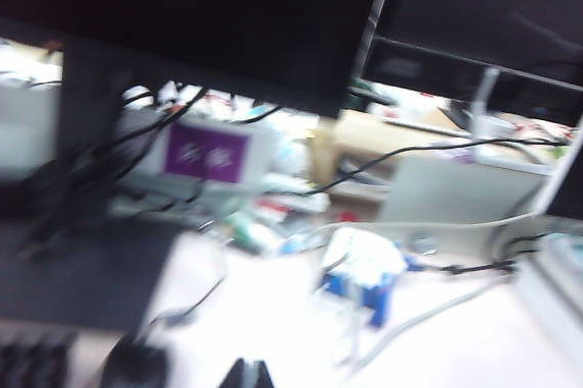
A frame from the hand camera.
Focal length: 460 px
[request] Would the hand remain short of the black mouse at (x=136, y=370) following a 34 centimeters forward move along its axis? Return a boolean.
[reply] false
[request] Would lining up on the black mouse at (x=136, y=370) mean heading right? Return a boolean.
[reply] false
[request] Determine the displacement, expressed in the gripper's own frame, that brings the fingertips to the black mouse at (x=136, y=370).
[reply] 13.6 centimeters to the left; 27.2 centimeters down; 21.7 centimeters forward
